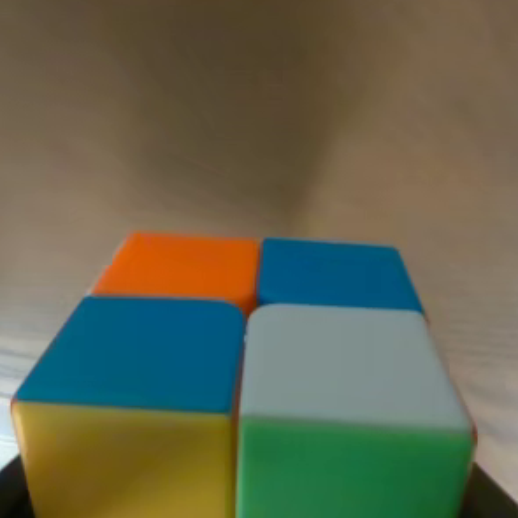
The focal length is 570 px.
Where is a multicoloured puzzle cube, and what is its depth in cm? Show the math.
Pixel: (243, 422)
Edges: (16, 396), (457, 396)
Size in pixels = 457 − 16 = 441 px
True size ≈ 5.1 cm
Distance from the camera = focal length × true size ÷ size in pixels = 570 × 5.1 ÷ 441 = 6.6 cm
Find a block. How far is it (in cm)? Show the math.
Pixel: (355, 422)
Edges: (240, 431), (470, 437)
Size in pixels = √((470 − 240)² + (437 − 431)²) = 230 px
True size ≈ 2.5 cm
Distance from the camera = focal length × true size ÷ size in pixels = 570 × 2.5 ÷ 230 = 6.2 cm
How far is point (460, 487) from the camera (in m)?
0.063
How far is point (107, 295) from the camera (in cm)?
8.7
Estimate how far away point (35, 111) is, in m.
0.204
